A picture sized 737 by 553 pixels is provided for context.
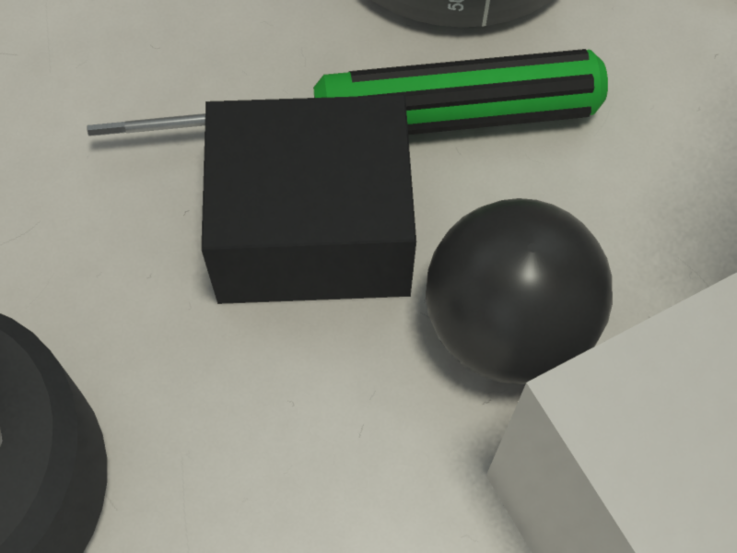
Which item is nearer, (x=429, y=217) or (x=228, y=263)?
(x=228, y=263)

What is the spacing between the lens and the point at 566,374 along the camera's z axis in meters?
0.178

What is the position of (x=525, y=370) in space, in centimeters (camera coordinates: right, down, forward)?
(3.4, 2.1, 21.8)

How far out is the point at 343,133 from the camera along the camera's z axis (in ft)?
0.785

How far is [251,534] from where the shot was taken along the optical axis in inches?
8.94

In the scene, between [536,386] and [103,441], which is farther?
[103,441]

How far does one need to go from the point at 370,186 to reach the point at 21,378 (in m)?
0.088

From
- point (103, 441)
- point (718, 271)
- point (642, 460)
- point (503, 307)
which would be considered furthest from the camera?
point (718, 271)

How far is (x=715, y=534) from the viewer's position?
0.166 metres

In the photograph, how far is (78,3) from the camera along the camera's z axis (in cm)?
29.5

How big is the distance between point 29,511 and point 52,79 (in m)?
0.137

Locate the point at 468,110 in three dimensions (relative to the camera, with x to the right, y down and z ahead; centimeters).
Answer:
(2.6, -4.4, 26.3)

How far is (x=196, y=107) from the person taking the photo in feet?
0.916

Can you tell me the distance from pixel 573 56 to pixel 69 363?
152 mm

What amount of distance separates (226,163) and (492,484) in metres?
0.098

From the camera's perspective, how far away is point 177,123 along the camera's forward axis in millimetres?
264

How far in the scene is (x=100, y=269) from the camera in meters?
0.256
